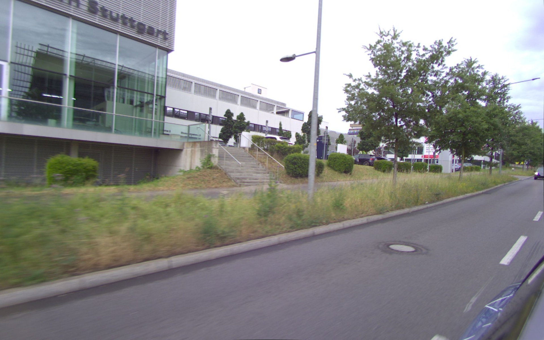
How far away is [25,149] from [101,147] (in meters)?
3.55

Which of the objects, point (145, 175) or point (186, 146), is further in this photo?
point (145, 175)

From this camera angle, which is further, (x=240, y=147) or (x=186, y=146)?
(x=240, y=147)

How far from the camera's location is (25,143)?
14.9 m

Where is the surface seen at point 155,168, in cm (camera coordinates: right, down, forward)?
(-790, 14, 1972)

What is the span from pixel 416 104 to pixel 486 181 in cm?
1338

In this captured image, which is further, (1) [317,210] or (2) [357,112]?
(2) [357,112]

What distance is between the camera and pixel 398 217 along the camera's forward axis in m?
8.62

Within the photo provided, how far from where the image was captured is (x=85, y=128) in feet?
44.5

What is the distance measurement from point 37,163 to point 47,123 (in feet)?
13.8

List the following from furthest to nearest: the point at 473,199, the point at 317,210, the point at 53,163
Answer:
the point at 473,199 → the point at 53,163 → the point at 317,210

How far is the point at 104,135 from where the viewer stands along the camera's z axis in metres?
14.1

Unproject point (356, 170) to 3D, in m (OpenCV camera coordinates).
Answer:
(7.54, 0.34, 23.93)

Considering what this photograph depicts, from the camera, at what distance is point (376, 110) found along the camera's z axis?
45.6ft

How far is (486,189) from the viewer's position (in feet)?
61.3

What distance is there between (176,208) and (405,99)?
1006 centimetres

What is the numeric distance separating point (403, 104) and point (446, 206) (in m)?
5.10

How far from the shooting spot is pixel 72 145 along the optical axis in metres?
14.6

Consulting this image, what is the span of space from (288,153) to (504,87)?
2683 cm

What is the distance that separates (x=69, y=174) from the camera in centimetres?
1170

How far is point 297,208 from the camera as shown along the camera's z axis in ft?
22.8

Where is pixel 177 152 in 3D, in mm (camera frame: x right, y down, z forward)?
(-5675, -855, 17569)

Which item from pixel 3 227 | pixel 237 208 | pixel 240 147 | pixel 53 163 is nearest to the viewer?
pixel 3 227
